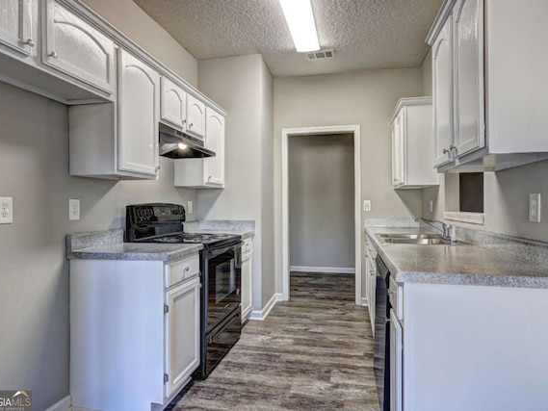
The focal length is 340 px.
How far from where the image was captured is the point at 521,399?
1191mm

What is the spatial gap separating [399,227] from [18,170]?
3.32m

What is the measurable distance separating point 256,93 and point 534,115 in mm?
2732

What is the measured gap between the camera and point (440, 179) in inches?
115

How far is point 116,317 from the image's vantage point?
1874 millimetres

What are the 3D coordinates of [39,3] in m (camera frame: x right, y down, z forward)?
(-0.98, -0.84, 1.42)

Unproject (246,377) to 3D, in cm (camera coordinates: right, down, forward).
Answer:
(-19, 118, 231)

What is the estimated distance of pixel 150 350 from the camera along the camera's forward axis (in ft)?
6.02

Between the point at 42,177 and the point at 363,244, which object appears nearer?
the point at 42,177

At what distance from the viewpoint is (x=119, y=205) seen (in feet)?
7.74

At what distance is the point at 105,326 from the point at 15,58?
137 centimetres

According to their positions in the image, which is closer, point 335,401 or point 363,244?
point 335,401

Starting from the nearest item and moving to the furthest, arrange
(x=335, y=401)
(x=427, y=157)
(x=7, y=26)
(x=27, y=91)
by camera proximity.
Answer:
(x=7, y=26)
(x=27, y=91)
(x=335, y=401)
(x=427, y=157)

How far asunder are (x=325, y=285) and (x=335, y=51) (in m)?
3.12

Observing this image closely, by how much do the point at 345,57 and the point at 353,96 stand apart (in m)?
0.52

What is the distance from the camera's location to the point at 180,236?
9.23 ft

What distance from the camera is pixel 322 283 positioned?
5.04m

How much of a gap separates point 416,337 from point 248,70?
311cm

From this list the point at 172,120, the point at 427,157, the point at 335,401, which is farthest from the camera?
the point at 427,157

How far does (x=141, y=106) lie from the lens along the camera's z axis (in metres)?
2.12

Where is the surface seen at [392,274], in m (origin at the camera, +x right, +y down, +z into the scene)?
(0.51, 0.30, 1.43)

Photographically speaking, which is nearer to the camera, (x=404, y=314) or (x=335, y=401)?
(x=404, y=314)

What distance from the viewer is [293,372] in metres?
2.36
